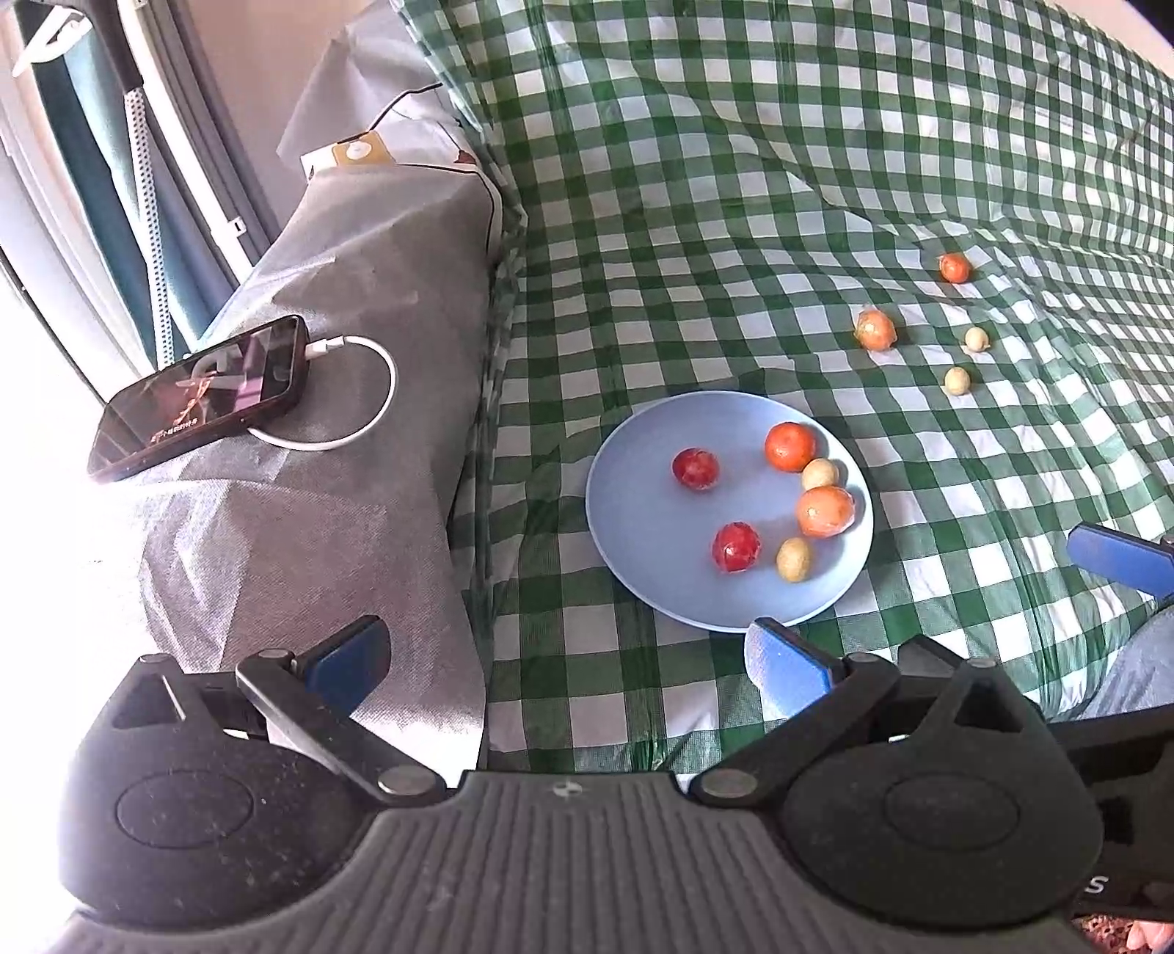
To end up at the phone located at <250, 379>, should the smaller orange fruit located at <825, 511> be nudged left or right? Left.
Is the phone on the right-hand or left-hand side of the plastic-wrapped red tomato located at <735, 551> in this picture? Left.
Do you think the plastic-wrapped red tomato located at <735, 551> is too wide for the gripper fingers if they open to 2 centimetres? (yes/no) Yes.
